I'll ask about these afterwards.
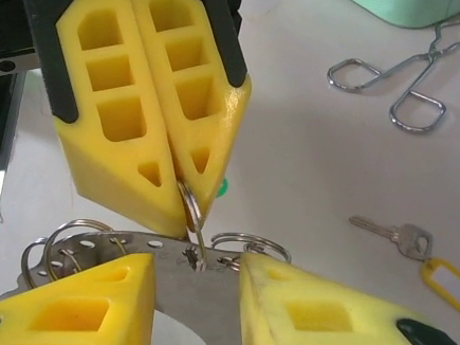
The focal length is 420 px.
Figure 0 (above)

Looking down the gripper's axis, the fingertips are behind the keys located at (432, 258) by 13.2 cm.
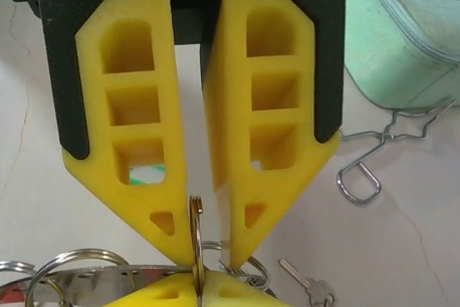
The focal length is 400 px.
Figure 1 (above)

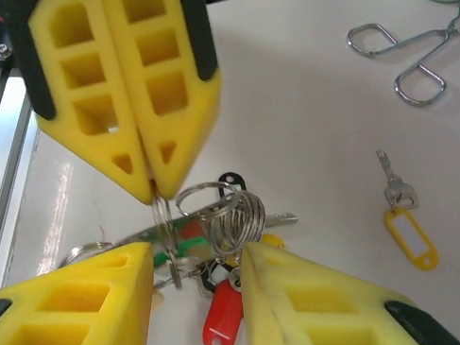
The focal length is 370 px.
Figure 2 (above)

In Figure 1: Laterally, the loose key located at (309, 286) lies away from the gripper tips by 8.3 cm to the right.
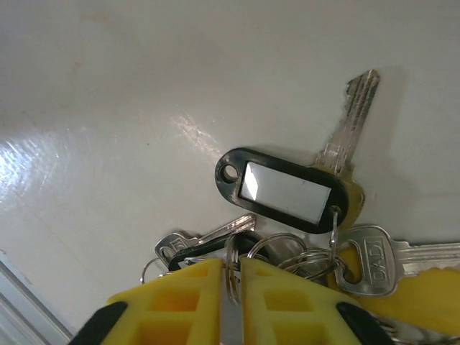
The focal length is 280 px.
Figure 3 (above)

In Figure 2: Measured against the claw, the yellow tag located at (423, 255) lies right.
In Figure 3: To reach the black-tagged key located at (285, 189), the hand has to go right.
